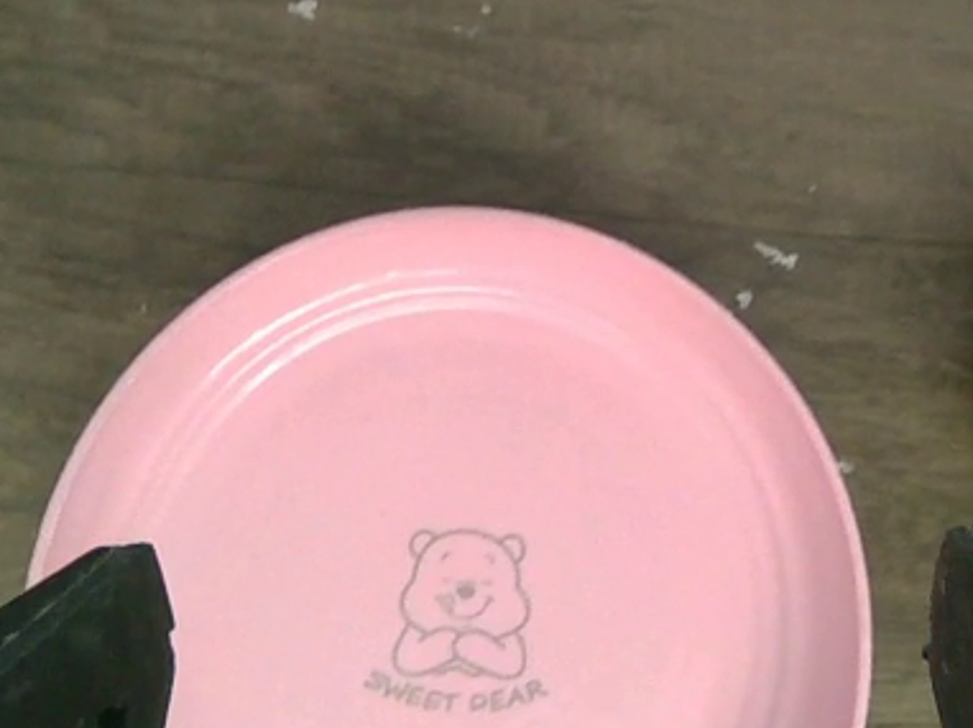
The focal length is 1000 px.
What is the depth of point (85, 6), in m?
0.343
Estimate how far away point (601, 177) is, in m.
0.342
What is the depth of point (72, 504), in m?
0.231
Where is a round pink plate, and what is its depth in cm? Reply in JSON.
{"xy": [483, 458], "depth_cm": 26.7}
